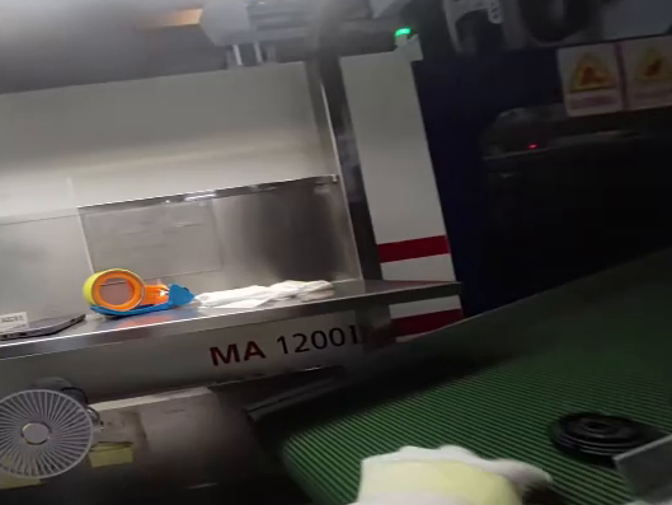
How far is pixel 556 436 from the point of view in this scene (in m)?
0.439

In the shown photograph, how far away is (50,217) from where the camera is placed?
1.749ft

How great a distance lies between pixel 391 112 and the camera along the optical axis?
0.895m

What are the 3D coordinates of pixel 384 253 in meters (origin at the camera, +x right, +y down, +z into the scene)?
(0.075, 0.005, 0.828)

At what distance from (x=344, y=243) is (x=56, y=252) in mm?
485

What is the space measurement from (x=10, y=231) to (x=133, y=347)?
351mm

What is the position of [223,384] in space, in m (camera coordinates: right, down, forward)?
(-0.182, 0.324, 0.728)

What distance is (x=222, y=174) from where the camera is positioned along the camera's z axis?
2.306 ft

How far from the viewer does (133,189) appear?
24.45 inches

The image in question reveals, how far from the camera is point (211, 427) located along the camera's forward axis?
63.4 cm

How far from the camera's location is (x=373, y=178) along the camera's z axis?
819 millimetres

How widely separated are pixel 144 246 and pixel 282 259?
243 millimetres

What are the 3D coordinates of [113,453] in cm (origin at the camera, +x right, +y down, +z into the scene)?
(-32.2, 43.7, 54.0)

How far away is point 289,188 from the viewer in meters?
0.751

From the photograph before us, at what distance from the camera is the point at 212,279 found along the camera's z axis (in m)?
0.663

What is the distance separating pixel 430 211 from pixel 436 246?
3.50 inches

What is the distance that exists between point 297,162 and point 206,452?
0.673m
